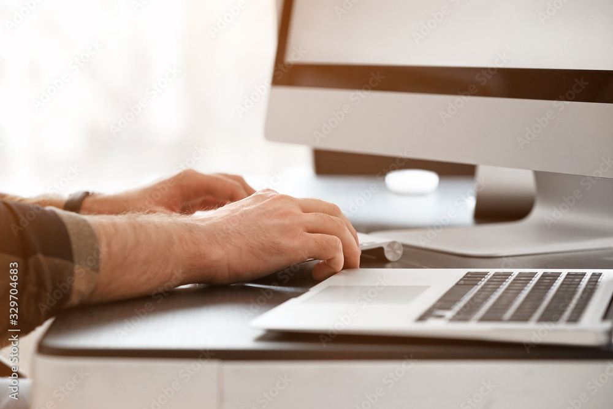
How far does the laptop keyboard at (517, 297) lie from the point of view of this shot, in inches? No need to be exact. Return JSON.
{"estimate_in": 19}
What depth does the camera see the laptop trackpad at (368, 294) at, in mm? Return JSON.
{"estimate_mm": 523}
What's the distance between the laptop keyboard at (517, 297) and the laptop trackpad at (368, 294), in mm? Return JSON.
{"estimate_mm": 92}
